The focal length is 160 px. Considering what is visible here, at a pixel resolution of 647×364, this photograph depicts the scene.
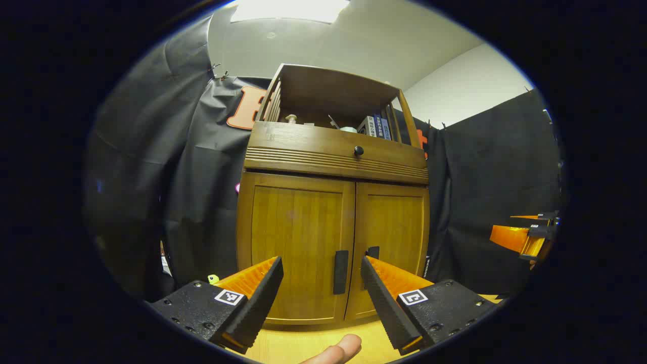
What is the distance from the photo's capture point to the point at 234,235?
0.640 m

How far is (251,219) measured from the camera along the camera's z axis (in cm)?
32.4

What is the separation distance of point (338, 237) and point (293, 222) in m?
0.112

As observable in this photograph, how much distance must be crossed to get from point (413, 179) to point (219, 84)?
1.165m

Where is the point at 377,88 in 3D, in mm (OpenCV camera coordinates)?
(259, -514, 593)

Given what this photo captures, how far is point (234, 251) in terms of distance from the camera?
2.042 feet

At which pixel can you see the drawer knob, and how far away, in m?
(358,150), 0.385 m

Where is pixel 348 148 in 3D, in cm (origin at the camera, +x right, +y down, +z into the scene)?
(6.6, -10.5, 39.1)

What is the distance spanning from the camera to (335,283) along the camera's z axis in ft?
1.087

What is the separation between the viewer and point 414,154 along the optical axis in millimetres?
432

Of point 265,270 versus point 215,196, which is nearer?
point 265,270

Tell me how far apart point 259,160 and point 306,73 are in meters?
0.534

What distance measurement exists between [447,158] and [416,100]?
1.080 metres

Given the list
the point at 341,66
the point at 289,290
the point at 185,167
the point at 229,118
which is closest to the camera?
the point at 289,290

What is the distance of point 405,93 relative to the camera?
1653mm

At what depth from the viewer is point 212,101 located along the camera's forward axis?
24.66 inches

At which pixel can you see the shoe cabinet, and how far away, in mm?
(333, 151), 381 mm

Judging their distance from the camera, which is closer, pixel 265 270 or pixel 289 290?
pixel 265 270

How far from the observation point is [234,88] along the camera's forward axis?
0.707m

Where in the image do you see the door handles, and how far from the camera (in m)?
(340,272), 0.337 m
